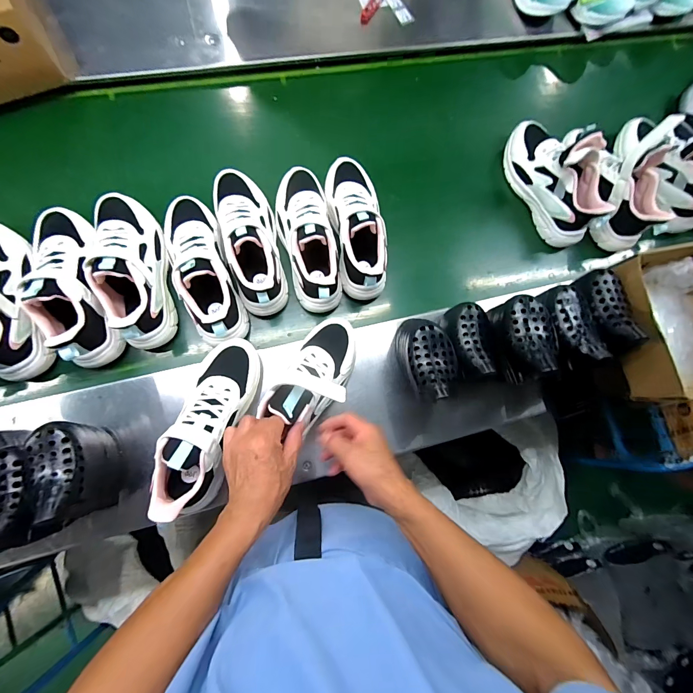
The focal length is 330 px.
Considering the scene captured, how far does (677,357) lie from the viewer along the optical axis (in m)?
0.64

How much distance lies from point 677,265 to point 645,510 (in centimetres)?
119.4

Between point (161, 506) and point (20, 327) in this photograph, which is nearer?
point (161, 506)

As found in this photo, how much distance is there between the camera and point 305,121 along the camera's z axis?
0.72m

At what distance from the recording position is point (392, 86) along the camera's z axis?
72.2cm

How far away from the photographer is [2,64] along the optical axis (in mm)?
537

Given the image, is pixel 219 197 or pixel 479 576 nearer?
pixel 479 576

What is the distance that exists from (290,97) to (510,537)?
3.892 ft

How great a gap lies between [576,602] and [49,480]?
46.05 inches

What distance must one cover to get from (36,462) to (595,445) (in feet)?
5.59

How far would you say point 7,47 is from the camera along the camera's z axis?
0.52m

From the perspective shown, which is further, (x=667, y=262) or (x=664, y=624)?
(x=664, y=624)

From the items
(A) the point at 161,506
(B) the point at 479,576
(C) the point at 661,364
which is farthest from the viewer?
(C) the point at 661,364

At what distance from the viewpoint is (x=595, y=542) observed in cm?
128.7

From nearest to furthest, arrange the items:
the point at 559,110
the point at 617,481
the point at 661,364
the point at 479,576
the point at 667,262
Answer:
1. the point at 479,576
2. the point at 661,364
3. the point at 667,262
4. the point at 559,110
5. the point at 617,481

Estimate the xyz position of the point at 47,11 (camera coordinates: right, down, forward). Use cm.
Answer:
(-57.4, -64.4, 63.5)

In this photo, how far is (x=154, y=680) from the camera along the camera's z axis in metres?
0.27

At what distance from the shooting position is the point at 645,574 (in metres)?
1.07

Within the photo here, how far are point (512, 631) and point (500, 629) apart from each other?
1.0 centimetres

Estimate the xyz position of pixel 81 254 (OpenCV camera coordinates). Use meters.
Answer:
(-0.413, -0.143, 0.515)

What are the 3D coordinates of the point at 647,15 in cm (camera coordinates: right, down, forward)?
(70.0, -77.0, 76.9)

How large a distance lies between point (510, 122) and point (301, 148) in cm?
47.9

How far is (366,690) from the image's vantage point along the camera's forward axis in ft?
0.67
